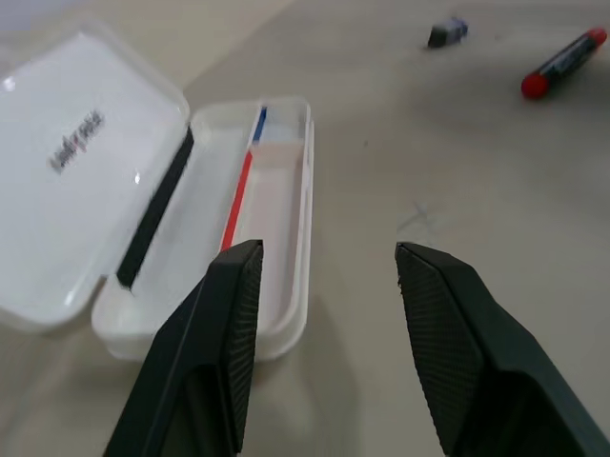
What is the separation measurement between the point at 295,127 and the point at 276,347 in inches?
6.72

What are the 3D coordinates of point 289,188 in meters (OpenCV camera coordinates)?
(-0.009, -0.025, 0.226)

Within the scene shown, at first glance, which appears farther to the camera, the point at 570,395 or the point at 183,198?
the point at 183,198

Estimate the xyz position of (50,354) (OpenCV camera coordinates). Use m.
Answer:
(-0.112, 0.055, 0.163)

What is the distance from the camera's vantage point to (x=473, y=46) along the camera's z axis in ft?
1.195

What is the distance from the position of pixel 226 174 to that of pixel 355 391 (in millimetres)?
158

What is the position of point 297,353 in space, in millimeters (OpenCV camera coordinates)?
(-3, 49, 148)

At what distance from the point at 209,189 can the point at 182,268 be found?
6.2cm

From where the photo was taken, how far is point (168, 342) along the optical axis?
0.064 m

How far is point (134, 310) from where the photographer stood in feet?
0.570

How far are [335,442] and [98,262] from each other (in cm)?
13.8

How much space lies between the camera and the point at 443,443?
0.072 m

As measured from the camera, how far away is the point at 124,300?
17.4cm

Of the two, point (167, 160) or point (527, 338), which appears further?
point (167, 160)

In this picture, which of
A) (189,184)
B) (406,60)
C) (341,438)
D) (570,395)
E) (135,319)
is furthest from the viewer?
(406,60)

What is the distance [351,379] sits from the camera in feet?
0.453

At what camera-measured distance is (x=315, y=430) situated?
127 millimetres

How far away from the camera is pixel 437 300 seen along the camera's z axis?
0.242 feet

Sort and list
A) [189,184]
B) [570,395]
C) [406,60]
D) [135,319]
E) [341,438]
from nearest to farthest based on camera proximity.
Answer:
[570,395], [341,438], [135,319], [189,184], [406,60]

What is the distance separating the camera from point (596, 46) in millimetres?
312

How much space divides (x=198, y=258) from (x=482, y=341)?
0.158m

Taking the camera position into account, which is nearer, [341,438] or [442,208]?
[341,438]

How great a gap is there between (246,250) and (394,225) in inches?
4.92
